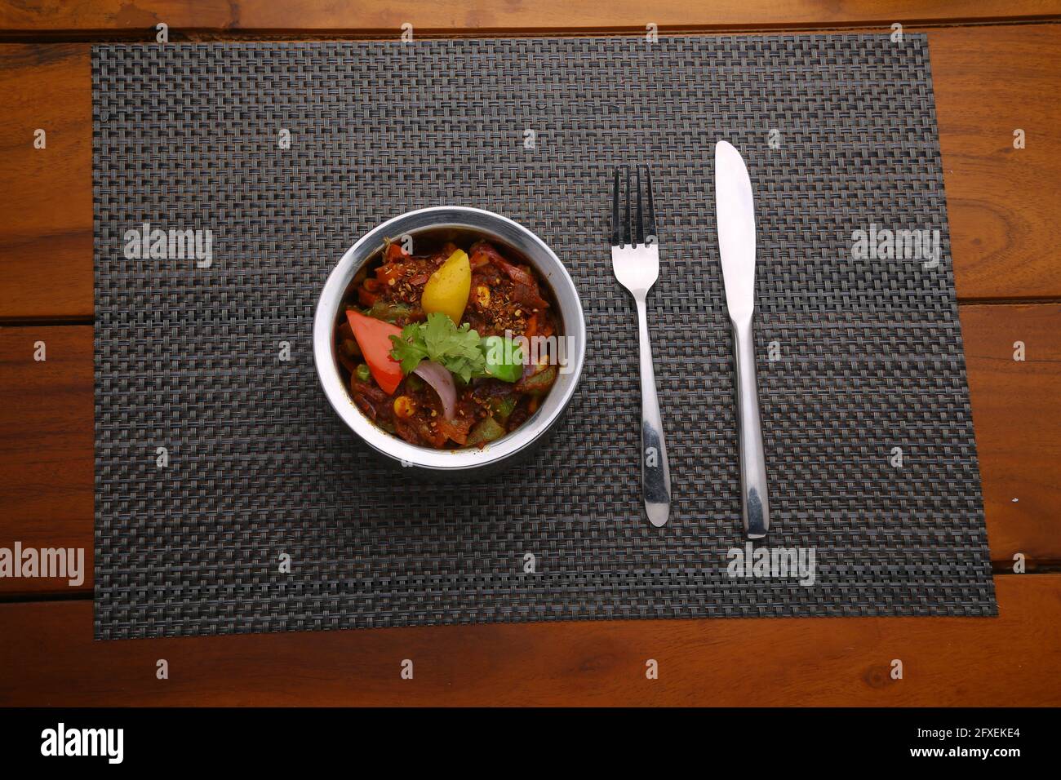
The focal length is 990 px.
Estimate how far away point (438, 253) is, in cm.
49.3
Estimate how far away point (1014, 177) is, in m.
0.547
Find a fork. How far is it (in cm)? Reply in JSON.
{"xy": [640, 283], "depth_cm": 52.8}
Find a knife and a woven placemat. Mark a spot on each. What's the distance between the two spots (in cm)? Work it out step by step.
Knife: pixel (741, 320), depth ~ 52.5 cm
Woven placemat: pixel (538, 162), depth ~ 54.1 cm
Gap in the image plane ~ 13.8 cm
Depth gap = 54.1 - 52.5 = 1.6 cm
Distance = sqrt(gap in the image plane**2 + depth gap**2) = sqrt(13.8**2 + 1.6**2) = 13.9 cm
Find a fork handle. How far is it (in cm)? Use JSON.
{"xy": [653, 433], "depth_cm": 51.5}
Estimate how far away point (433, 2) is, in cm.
55.2
